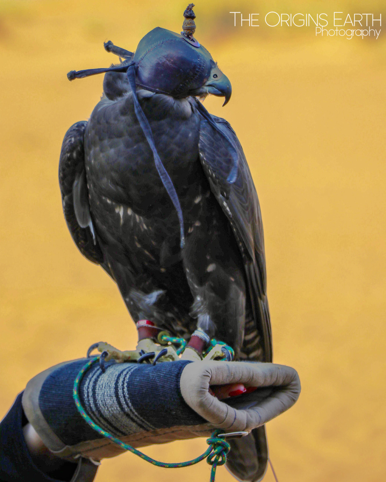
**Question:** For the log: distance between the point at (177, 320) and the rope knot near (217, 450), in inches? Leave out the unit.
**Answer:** 14.0

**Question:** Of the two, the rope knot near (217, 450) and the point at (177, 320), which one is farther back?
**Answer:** point at (177, 320)

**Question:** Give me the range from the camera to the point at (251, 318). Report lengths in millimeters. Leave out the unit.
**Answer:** 1321

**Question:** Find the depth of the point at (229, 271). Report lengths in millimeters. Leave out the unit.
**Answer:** 1241

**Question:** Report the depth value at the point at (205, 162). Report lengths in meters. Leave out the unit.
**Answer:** 1.174

